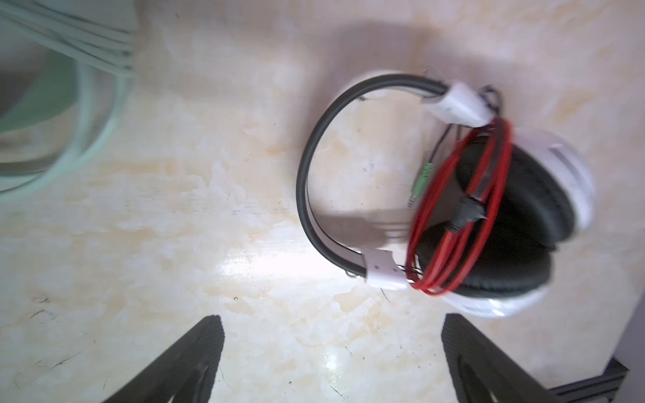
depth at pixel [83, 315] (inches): 8.0
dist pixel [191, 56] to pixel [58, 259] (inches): 6.9
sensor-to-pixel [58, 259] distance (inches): 7.4
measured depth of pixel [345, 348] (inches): 11.0
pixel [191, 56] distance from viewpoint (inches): 6.5
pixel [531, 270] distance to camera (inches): 7.2
